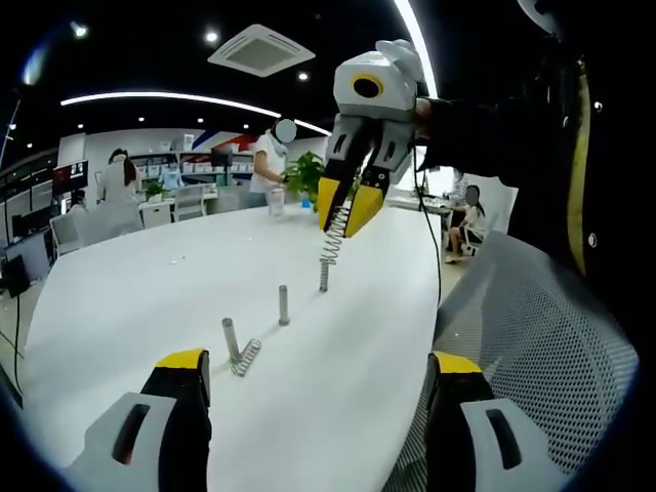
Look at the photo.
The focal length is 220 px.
Any idea how far point (195, 157) is from the ceiling strip light at (186, 96)? Use a full sentence.
Answer: distance from point (195, 157) to the ceiling strip light at (186, 96) is roughly 1.90 m
Can you measure point (465, 251) to point (196, 145)? Tell me briefly.
Answer: distance from point (465, 251) to point (196, 145) is roughly 6.27 m
Which sits in front relative to the camera, point (196, 145) or the ceiling strip light at (186, 96)? Use a full sentence.
Answer: Of point (196, 145) and the ceiling strip light at (186, 96), nearest the camera position is the ceiling strip light at (186, 96).
Point (193, 197) is how far from the camera? Tell me briefly.
Answer: Point (193, 197) lies at roughly 2.53 m from the camera.
how much behind point (206, 205) is point (195, 157)
Use a full sentence.
Answer: Taking point (206, 205) as the reference, point (195, 157) is farther away by 1.27 m.
